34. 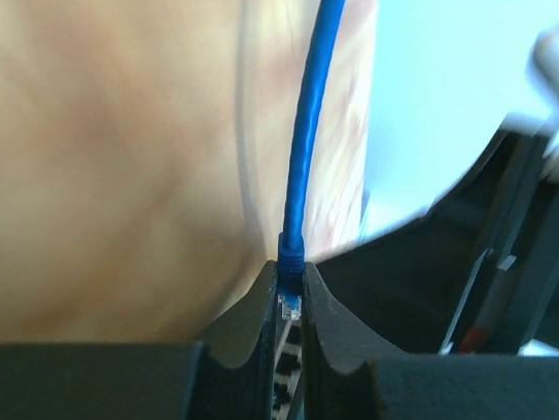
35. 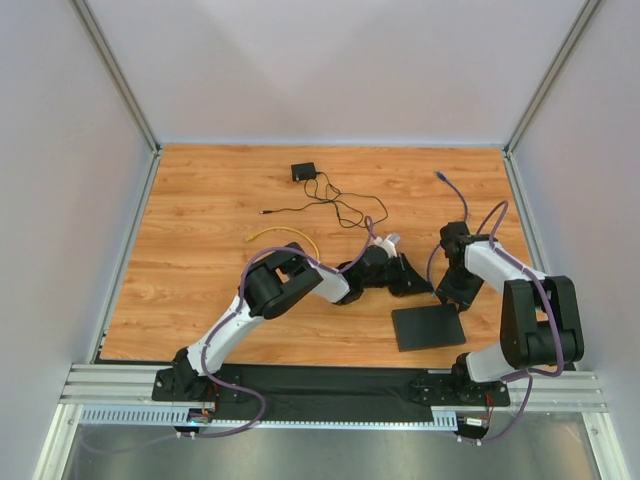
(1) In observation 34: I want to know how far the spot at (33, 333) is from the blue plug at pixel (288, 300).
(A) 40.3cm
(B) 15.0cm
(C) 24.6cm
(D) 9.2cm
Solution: D
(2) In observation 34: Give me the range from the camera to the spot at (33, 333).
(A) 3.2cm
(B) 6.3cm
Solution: B
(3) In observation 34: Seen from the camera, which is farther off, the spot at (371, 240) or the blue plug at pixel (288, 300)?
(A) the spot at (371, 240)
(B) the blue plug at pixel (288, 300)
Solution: A
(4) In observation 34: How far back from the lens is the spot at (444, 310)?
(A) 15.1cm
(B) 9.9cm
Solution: A
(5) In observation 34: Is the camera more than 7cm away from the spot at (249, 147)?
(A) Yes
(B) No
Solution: A
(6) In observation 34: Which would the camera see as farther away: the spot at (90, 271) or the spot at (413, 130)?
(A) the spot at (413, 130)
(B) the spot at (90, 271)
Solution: A
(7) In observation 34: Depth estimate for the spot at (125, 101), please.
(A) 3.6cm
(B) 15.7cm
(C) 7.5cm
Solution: C
